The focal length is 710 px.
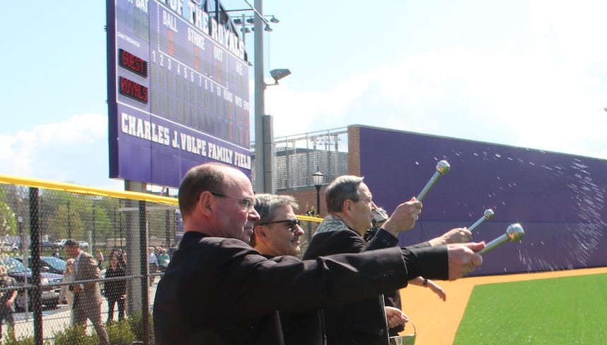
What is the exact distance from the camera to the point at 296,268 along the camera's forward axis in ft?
6.98

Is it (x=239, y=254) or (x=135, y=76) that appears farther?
(x=135, y=76)

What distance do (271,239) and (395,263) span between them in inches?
53.8

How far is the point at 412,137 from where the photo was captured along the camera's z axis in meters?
29.2

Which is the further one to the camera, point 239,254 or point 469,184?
point 469,184

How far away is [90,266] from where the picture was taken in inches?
388

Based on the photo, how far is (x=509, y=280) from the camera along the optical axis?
26.9 metres

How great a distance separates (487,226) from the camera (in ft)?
101

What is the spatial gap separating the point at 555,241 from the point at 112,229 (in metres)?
28.4

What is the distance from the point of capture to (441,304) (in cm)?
1675

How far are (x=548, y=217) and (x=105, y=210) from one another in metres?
28.2

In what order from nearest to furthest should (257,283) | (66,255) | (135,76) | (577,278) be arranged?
(257,283)
(66,255)
(135,76)
(577,278)

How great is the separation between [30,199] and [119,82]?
395cm

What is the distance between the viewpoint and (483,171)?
1248 inches

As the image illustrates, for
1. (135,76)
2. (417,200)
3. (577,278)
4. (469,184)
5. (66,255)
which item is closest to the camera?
(417,200)

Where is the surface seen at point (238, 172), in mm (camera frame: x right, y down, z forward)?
(-223, 1, 2484)

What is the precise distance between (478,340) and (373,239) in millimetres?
8512

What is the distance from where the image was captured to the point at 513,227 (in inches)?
95.0

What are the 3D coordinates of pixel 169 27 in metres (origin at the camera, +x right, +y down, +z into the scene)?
(-2.48, -2.69, 13.54)

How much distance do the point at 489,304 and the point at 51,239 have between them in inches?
439

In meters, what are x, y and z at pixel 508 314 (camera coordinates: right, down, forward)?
(4.20, 2.92, 14.14)

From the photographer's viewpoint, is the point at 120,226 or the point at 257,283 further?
the point at 120,226

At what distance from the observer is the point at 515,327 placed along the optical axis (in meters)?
12.0
